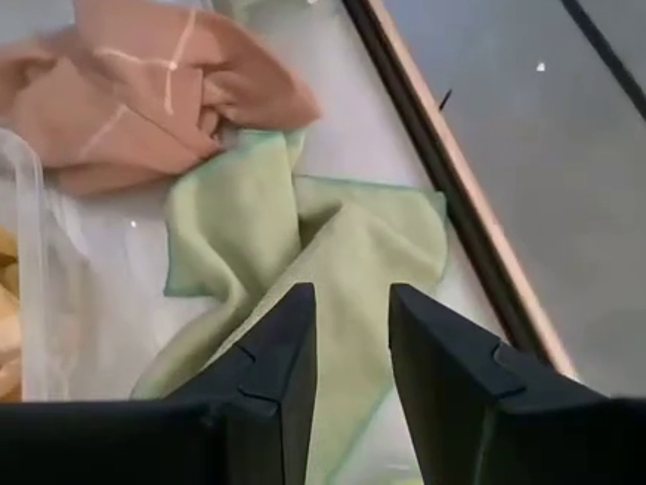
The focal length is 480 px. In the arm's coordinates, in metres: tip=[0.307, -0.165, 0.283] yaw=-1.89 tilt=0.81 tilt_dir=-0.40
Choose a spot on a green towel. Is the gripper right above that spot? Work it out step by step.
Green towel: at (275, 228)
Spot straight below the gripper: (288, 407)
Gap right in the picture ≈ -0.017 m
Gap up in the picture ≈ 0.127 m
Picture right, in the arm's axes = (cos(yaw), sin(yaw)) = (cos(-1.89), sin(-1.89)) = (-0.314, -0.949)
Picture up, in the arm's axes = (-sin(yaw), cos(yaw)) = (0.949, -0.314)
Move = gap right * picture right + gap up * picture up = -0.017 * (-0.314, -0.949) + 0.127 * (0.949, -0.314) = (0.126, -0.024) m
New position = tip + move = (0.307, -0.165) + (0.126, -0.024) = (0.433, -0.189) m
Length of the move = sqrt(0.126^2 + (-0.024)^2) = 0.128 m
Lined up (within 0.02 m)? 0.128 >= 0.02, so no
